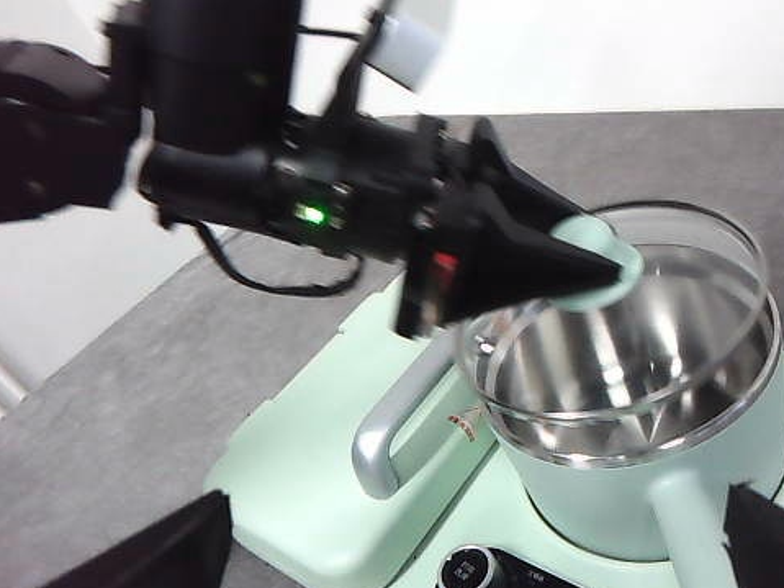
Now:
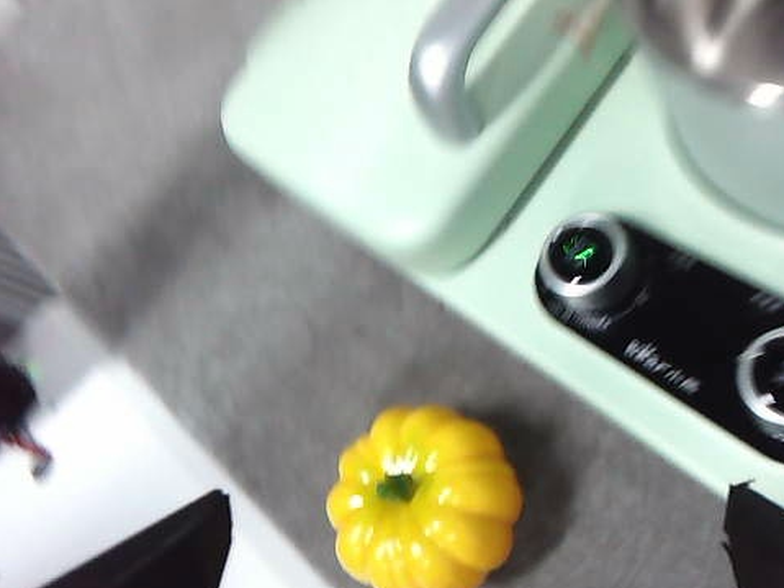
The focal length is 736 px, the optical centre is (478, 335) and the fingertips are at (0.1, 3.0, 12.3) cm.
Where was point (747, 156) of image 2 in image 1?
[566, 498]
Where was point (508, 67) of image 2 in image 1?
[418, 446]
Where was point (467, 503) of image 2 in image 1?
out of view
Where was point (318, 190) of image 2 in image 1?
[276, 533]
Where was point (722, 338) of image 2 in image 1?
out of view
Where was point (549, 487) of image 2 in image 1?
out of view
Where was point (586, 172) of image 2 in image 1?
[470, 518]
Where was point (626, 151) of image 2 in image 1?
[496, 503]
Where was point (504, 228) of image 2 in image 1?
[412, 562]
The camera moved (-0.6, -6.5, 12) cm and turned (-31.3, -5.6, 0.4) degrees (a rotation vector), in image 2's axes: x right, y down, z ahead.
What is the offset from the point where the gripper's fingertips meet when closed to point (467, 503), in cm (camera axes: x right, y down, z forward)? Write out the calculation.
Match in image 1: out of view, so can't triangulate
Depth ≈ 28.8 cm
Right of the camera = (x - centre x) × depth / focal length = (467 - 478) × 28.8 / 736 = -0.4 cm
Down from the camera = (y - centre y) × depth / focal length = (503 - 335) × 28.8 / 736 = 6.6 cm
From the fingertips = (right, down, depth) - fingertips = (-0.4, 6.6, 28.8) - (0.1, 3.0, 12.3) = (-0.5, 3.6, 16.5) cm
Between the fingers? no
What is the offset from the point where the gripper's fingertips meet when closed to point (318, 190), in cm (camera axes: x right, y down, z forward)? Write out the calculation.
Match in image 1: (276, 533)
Lens distortion: small
Without the rotation = (276, 533) rotated by (31.3, 5.6, -0.4) degrees = (352, 122)
Parallax in y = 122 - 190 = -68 px
Pixels from centre = 122 - 335 = -213 px
Depth = (focal length × move down - pixels from centre × move ahead) / parallax = (736 × (-6.5) - (-213) × 12) / (-68) = (-4784 - (-2556)) / (-68) = -2228 / (-68) = 32.8 cm
Right of the camera = (x - centre x) × depth / focal length = (318 - 478) × 32.8 / 736 = -7.1 cm
Down from the camera = (y - centre y) × depth / focal length = (190 - 335) × 32.8 / 736 = -6.5 cm
From the fingertips = (right, down, depth) - fingertips = (-7.1, -6.5, 32.8) - (0.1, 3.0, 12.3) = (-7.2, -9.5, 20.5) cm
Between the fingers? no
